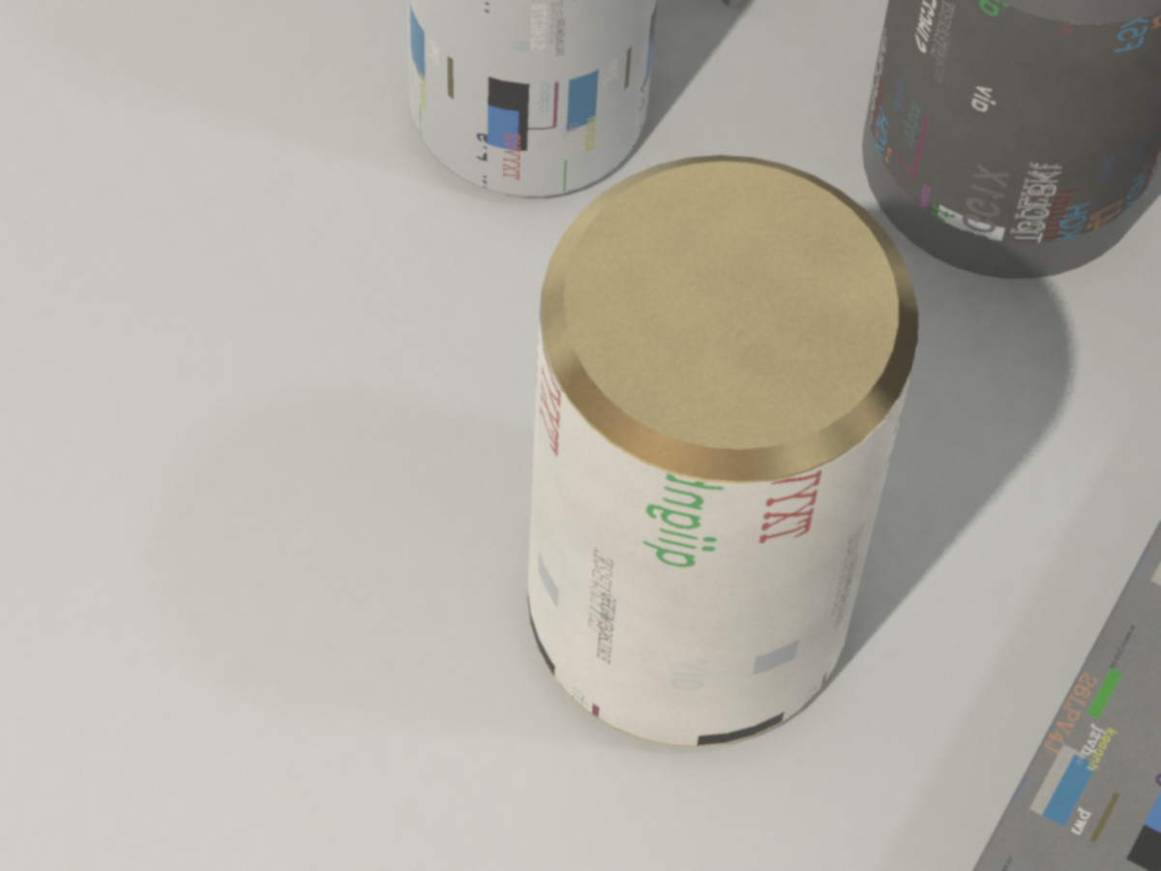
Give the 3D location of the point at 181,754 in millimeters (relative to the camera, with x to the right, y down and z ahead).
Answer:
(-80, 64, 640)

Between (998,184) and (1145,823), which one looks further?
(998,184)

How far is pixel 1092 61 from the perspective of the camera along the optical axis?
2.060ft

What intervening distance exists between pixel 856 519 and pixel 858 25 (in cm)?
18.9

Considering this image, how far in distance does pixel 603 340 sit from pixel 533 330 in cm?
14.3

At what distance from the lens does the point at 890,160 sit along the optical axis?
0.69 meters

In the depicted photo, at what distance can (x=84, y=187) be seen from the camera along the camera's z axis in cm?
70.3

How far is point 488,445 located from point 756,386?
141 mm

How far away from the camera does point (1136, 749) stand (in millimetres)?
604

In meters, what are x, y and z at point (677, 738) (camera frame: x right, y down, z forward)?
(0.019, 0.060, 0.636)

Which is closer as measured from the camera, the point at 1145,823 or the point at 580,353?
the point at 580,353

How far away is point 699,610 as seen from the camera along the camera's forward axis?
584 millimetres

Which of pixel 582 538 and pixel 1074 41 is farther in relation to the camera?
pixel 1074 41

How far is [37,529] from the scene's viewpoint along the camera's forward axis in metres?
0.66

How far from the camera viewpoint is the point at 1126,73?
2.081 ft

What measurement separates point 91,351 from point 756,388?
0.636ft

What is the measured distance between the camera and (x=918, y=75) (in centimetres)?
65.8

